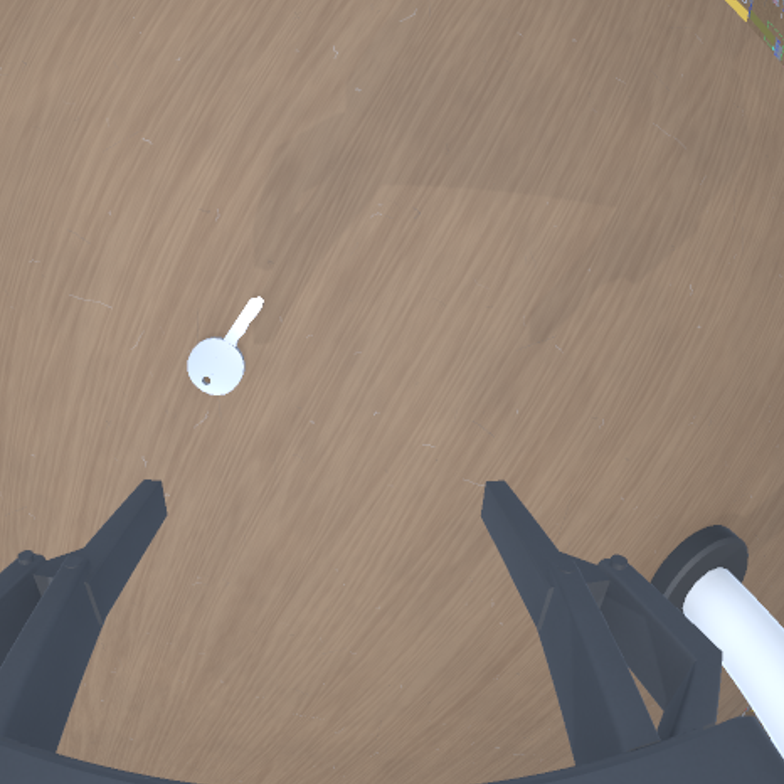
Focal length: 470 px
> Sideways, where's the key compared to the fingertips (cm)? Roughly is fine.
left by 5
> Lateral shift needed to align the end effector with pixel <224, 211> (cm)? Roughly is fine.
left by 4
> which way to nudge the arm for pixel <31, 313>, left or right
left
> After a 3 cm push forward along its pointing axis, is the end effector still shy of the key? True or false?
True
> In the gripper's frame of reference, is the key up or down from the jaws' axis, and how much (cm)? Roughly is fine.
up by 3
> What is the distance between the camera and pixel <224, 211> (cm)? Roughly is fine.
19
